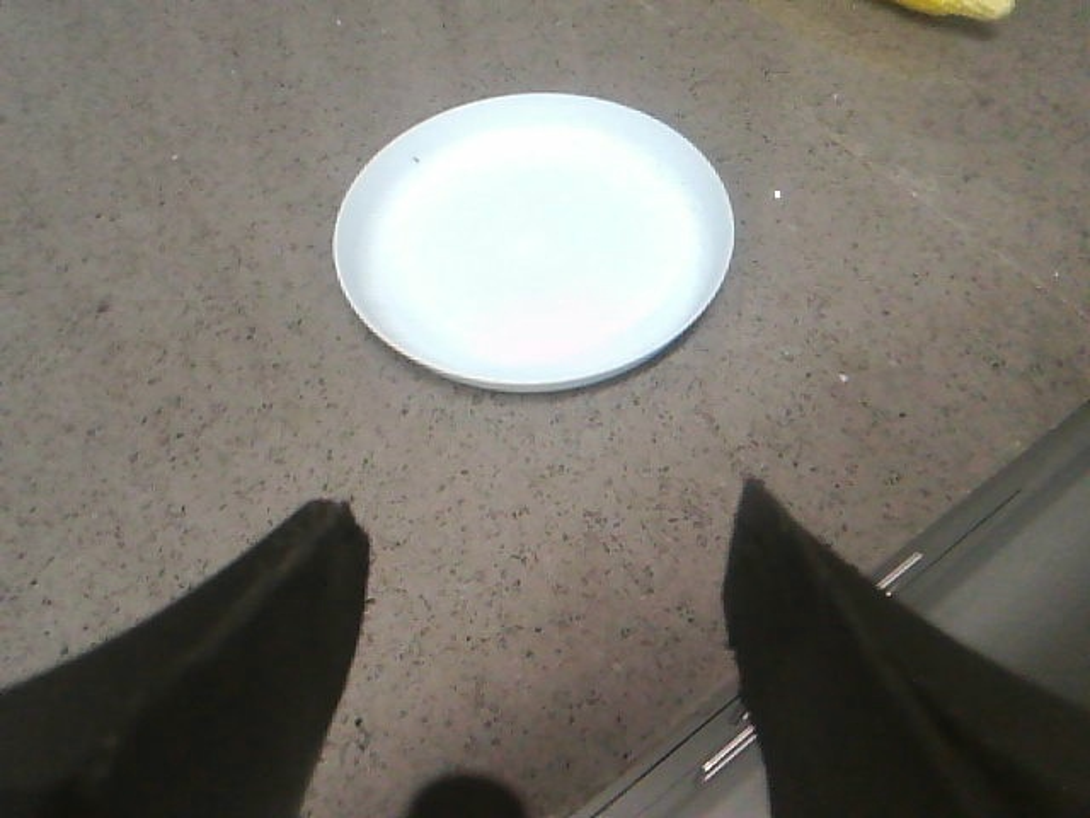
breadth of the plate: 18.1 cm
